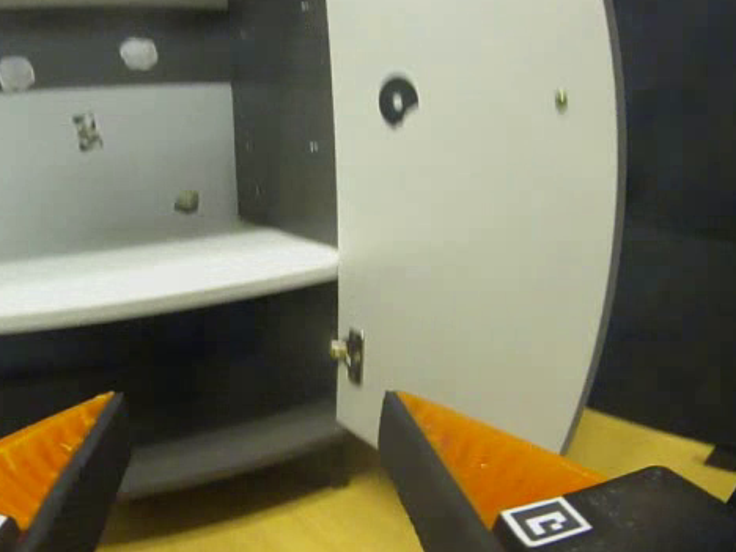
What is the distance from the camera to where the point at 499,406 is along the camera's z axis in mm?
326

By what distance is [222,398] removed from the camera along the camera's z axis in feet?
1.643

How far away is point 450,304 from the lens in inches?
13.67

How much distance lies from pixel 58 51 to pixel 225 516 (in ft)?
2.071

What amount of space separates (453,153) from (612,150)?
0.366 ft

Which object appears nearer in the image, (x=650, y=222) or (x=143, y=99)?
(x=143, y=99)

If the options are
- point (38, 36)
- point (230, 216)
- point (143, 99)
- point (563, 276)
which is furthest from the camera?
point (230, 216)

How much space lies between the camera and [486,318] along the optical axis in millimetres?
324

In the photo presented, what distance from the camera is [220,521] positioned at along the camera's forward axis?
18.21 inches

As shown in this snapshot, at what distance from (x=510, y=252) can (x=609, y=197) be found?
76 millimetres

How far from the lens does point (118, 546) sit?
0.398 m

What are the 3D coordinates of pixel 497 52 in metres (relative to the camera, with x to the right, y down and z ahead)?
(0.085, -0.145, 0.269)

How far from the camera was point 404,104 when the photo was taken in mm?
337

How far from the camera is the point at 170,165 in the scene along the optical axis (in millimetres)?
581

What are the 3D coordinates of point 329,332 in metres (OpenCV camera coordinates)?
(-0.035, 0.062, 0.476)

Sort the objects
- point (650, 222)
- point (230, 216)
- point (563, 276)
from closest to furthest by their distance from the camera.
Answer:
point (563, 276), point (230, 216), point (650, 222)

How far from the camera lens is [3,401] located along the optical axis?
0.429 m

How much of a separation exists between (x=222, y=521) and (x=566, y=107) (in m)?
0.516

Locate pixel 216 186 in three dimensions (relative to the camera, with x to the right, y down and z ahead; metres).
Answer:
(-0.199, -0.132, 0.629)

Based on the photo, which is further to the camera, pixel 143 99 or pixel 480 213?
pixel 143 99

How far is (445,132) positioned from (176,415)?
385 millimetres

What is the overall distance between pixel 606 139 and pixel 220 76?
20.35 inches
